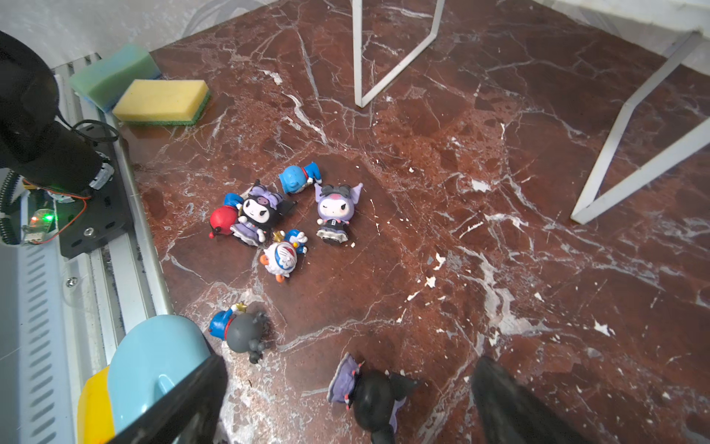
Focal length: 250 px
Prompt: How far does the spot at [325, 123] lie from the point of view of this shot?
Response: about 34.7 centimetres

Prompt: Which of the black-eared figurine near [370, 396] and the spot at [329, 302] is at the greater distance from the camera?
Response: the spot at [329, 302]

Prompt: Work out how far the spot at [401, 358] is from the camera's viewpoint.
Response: about 21.4 centimetres

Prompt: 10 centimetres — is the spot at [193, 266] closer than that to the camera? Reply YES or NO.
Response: NO

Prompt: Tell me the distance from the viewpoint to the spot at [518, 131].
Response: about 31.8 centimetres

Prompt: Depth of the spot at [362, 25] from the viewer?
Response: about 45.4 centimetres

